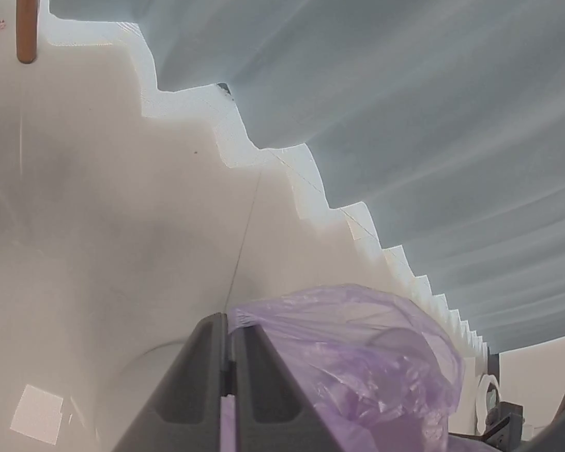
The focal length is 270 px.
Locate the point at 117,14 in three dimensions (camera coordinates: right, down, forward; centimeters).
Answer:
(-23.9, -31.7, 26.9)

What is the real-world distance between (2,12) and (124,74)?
22.1cm

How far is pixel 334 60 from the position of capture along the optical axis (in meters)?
0.290

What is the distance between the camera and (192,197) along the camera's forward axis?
341mm

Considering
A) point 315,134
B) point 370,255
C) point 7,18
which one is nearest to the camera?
point 7,18

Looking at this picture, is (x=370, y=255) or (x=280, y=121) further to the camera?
(x=370, y=255)

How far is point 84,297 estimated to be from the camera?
218 mm

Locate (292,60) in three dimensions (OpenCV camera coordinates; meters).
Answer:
(0.022, -0.224, 0.325)

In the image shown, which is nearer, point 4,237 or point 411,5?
point 4,237

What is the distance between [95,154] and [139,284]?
0.161 m

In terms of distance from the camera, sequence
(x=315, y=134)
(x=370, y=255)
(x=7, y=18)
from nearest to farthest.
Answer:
1. (x=7, y=18)
2. (x=315, y=134)
3. (x=370, y=255)

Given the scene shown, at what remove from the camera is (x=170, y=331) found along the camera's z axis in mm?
278

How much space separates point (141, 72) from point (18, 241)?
0.977ft

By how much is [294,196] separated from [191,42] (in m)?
0.321

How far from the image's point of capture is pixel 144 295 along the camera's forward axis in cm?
26.6

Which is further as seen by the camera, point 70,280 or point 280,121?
point 280,121

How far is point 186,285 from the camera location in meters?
0.308

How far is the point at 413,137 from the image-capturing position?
15.55 inches

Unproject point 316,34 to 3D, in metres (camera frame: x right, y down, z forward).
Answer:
(0.056, -0.244, 0.295)

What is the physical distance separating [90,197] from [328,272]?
42.0 centimetres

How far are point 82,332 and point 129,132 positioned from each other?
24.6 cm

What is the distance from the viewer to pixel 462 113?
34.4 cm

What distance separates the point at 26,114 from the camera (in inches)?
7.61
